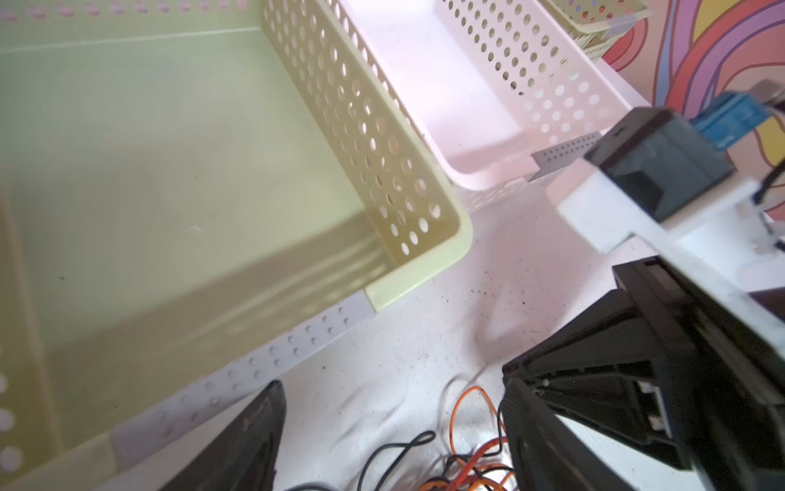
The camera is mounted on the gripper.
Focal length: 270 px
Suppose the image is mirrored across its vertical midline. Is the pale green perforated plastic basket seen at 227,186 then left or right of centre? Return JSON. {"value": "right"}
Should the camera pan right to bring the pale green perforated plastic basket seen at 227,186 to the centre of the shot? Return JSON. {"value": "no"}
